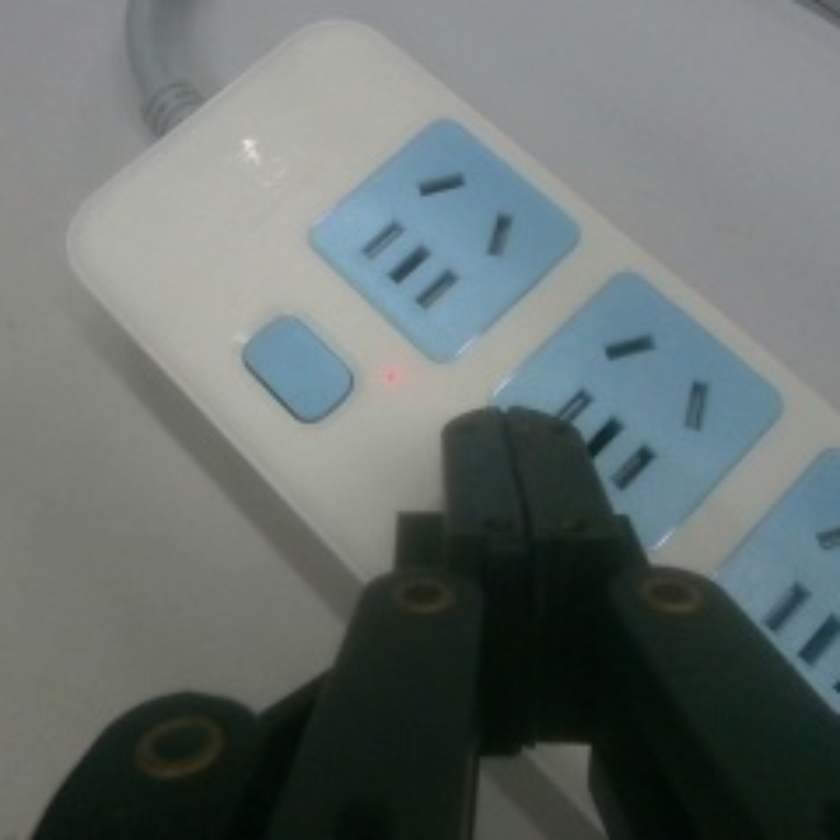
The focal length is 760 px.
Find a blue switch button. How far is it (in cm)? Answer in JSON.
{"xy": [295, 365], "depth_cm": 12.1}
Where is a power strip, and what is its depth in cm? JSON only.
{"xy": [351, 267], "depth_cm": 12.5}
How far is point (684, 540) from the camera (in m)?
0.112
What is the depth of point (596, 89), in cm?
16.9
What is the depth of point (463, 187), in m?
0.128
